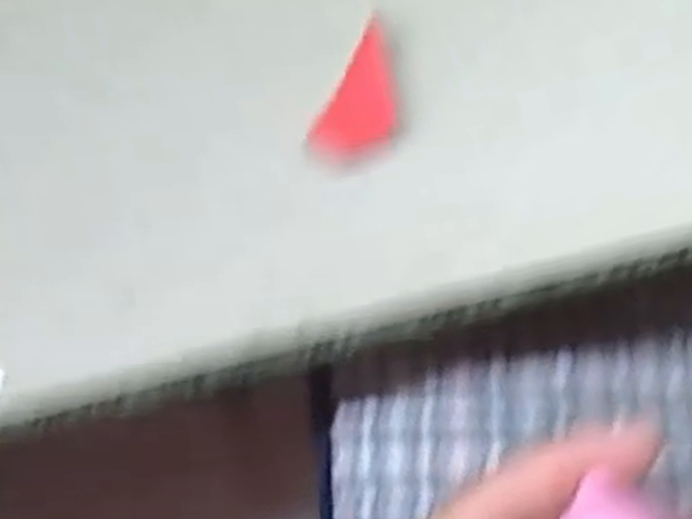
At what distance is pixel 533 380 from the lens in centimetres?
34.8

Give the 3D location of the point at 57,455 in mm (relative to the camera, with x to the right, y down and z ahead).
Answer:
(-277, 192, 1098)

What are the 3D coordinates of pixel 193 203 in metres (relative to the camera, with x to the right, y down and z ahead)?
(-0.037, -0.014, 0.277)

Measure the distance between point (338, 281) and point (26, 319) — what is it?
79 millimetres

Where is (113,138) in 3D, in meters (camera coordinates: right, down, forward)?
(-0.057, -0.030, 0.284)

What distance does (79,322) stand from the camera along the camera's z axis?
277 millimetres

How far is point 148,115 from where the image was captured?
28.4 centimetres

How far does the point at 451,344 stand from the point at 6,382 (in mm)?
136

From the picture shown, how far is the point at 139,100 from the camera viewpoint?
285mm

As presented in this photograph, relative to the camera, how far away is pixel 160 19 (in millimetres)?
288

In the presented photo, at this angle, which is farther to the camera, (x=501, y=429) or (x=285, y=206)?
(x=501, y=429)

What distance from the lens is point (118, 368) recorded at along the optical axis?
0.902ft

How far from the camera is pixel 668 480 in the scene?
1.167 ft

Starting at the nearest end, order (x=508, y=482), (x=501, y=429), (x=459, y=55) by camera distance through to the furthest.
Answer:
(x=508, y=482) → (x=459, y=55) → (x=501, y=429)

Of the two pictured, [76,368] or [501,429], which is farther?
[501,429]

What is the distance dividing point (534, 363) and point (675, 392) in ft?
0.184

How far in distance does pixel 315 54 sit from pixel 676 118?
0.299ft

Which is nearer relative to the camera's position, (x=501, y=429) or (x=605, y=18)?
(x=605, y=18)

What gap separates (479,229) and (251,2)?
84 millimetres

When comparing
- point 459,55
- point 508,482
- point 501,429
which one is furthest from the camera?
point 501,429

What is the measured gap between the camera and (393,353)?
359 mm

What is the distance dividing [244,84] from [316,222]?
4.0 centimetres

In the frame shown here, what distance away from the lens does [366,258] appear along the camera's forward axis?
0.265 m
